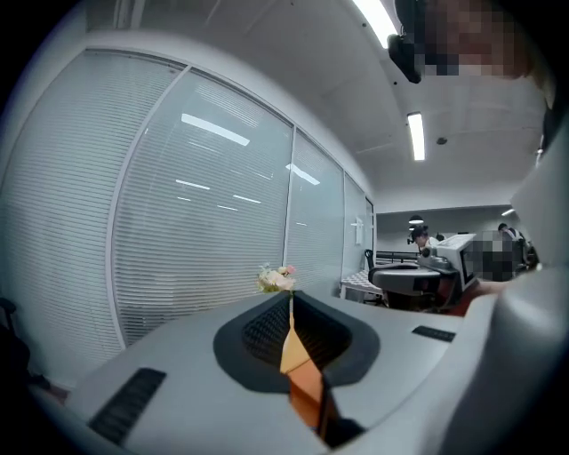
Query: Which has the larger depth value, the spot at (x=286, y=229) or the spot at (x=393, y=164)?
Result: the spot at (x=393, y=164)
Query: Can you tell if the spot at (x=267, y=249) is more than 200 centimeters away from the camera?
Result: no
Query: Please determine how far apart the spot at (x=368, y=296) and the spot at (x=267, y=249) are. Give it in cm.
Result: about 265.0 centimeters
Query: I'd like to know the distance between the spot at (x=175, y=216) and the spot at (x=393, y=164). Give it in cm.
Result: about 459.8 centimeters
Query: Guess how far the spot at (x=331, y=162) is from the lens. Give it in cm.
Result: about 168.2 centimeters
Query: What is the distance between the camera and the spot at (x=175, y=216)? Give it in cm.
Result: about 59.3 centimeters
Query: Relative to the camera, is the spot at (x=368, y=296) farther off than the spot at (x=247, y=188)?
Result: yes
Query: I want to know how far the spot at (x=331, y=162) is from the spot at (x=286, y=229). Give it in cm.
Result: about 124.4 centimeters
